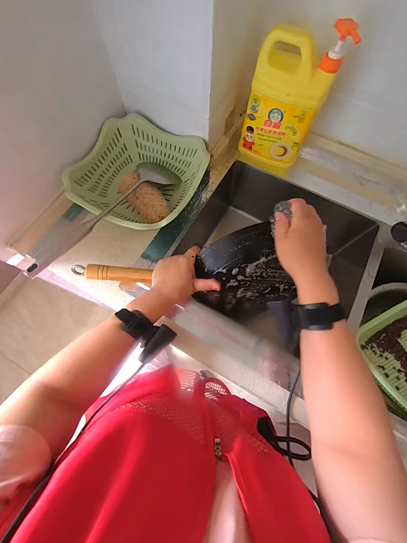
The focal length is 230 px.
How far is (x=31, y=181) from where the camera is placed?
0.433m

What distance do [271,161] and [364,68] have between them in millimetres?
226

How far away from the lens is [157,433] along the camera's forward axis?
25.9 cm

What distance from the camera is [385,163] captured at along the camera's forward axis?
0.540 metres

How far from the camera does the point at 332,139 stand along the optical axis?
559mm

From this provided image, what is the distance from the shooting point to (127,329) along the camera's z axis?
358 millimetres

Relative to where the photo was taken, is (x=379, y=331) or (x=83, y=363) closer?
(x=83, y=363)

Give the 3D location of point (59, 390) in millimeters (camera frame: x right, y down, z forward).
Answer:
(-180, 149, 284)

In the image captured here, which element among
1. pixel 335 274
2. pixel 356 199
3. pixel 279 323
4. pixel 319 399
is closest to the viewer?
pixel 319 399

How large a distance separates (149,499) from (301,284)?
288 mm

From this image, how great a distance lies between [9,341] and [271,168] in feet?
5.362

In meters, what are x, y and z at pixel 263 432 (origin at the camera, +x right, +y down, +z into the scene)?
(0.116, 0.312, 0.440)

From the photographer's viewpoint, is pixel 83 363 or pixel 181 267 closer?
pixel 83 363

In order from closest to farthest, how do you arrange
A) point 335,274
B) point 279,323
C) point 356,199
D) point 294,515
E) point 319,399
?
point 294,515, point 319,399, point 279,323, point 356,199, point 335,274

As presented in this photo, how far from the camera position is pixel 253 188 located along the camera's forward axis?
79.8 cm

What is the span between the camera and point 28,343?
4.064 ft

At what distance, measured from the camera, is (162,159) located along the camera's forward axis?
0.553 metres

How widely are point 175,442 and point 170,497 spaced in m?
0.063

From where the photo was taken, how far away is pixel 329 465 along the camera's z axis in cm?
25.6

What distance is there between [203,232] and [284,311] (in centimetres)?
39.1

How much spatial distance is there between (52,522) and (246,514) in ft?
0.494

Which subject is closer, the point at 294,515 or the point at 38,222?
the point at 294,515

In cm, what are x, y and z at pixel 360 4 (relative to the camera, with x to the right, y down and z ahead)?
(26.6, -45.3, 38.5)
